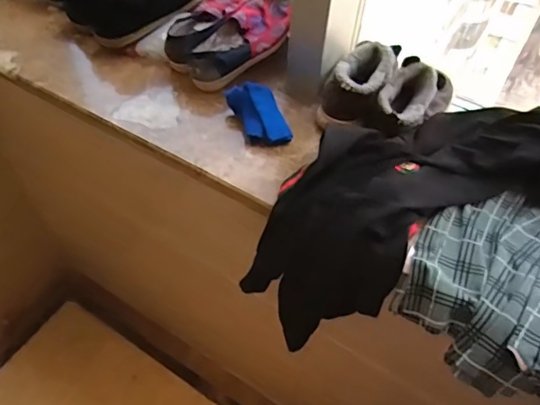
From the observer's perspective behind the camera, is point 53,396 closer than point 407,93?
No

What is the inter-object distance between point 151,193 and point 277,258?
1145 millimetres

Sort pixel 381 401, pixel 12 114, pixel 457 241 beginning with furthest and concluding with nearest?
pixel 381 401 > pixel 12 114 > pixel 457 241

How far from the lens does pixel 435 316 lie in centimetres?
62.9

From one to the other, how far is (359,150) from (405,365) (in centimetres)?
114.4

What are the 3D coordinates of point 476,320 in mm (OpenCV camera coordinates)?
(253, 145, 607)

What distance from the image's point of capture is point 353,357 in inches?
68.07

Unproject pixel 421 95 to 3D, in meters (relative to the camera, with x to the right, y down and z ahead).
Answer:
(0.240, -0.169, 0.777)

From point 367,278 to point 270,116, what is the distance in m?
0.306

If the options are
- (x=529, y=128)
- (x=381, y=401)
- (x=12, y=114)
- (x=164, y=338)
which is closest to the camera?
(x=529, y=128)

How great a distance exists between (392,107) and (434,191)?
0.149 meters

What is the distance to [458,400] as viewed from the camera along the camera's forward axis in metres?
1.531

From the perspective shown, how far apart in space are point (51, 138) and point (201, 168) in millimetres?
1047

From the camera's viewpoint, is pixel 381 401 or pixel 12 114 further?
pixel 381 401

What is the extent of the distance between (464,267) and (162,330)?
4.631 ft

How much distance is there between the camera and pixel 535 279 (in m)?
0.636

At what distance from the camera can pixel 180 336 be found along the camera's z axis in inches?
71.78

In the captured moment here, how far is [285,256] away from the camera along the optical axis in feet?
2.361

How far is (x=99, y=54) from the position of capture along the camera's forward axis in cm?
104.9

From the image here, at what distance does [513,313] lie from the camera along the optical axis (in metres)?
0.600

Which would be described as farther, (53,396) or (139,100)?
(53,396)

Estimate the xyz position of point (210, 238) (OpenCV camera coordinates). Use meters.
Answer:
(-0.222, 0.135, 1.809)

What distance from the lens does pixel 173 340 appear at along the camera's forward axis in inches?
71.85
